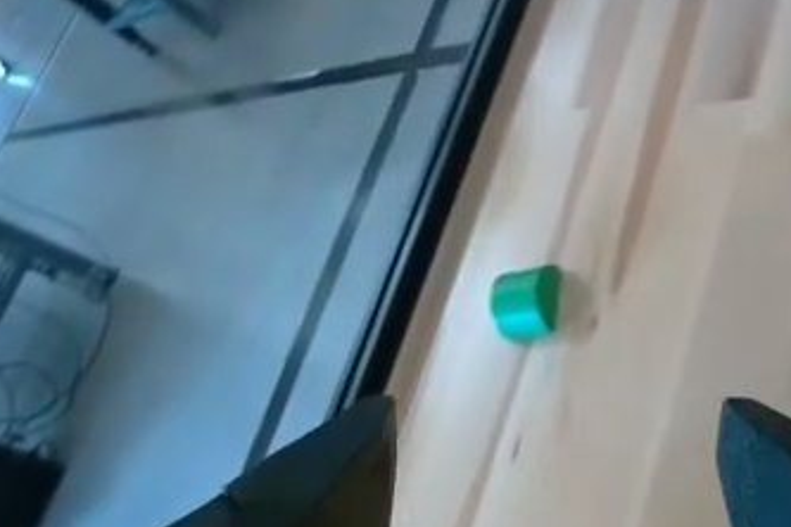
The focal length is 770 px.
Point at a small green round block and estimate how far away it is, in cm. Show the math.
Pixel: (528, 288)
Edges: (526, 271), (526, 340)
Apparent span = 340 - 271 = 69 px
True span: about 3.6 cm
Distance from the camera = focal length * true span / apparent span = 770 * 3.6 / 69 = 40.2 cm
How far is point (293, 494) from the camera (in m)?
0.07
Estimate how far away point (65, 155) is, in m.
3.98
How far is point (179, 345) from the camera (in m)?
2.48
